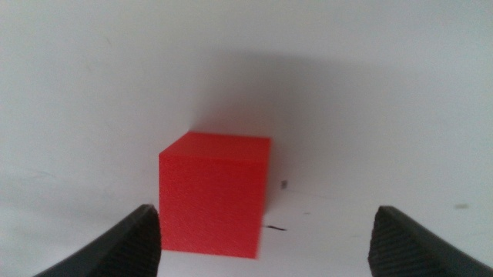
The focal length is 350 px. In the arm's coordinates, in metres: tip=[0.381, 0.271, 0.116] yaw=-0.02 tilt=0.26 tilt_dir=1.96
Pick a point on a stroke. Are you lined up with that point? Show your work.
Stroke: at (275, 228)
Where the gripper would land: (272, 181)
Offset right in the picture ≈ 0.002 m
Offset up in the picture ≈ -0.029 m
Picture right, in the arm's axes = (cos(yaw), sin(yaw)) = (cos(-0.02), sin(-0.02)) = (1.000, -0.020)
Picture up, in the arm's axes = (-sin(yaw), cos(yaw)) = (0.020, 1.000)
Move = offset right × picture right + offset up × picture up = 0.002 × (1.000, -0.020) + (-0.029) × (0.020, 1.000) = (0.001, -0.029) m
Target = tip + move = (0.381, 0.271) + (0.001, -0.029) = (0.382, 0.242) m
Distance to move = √(0.001² + (-0.029)²) = 0.029 m
Lined up (within 0.02 m)? 0.029 ≥ 0.02, so no
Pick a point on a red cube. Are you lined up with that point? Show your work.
Red cube: at (214, 191)
Where the gripper would land: (272, 181)
Offset right in the picture ≈ -0.023 m
Offset up in the picture ≈ 0.006 m (measured parallel to the ground, though from here the point appears below the landing spot)
Picture right, in the arm's axes = (cos(yaw), sin(yaw)) = (cos(-0.02), sin(-0.02)) = (1.000, -0.020)
Picture up, in the arm's axes = (-sin(yaw), cos(yaw)) = (0.020, 1.000)
Move = offset right × picture right + offset up × picture up = -0.023 × (1.000, -0.020) + 0.006 × (0.020, 1.000) = (-0.023, 0.006) m
Target = tip + move = (0.381, 0.271) + (-0.023, 0.006) = (0.358, 0.277) m
Distance to move = √((-0.023)² + 0.006²) = 0.024 m
Lined up (within 0.02 m)? 0.024 ≥ 0.02, so no
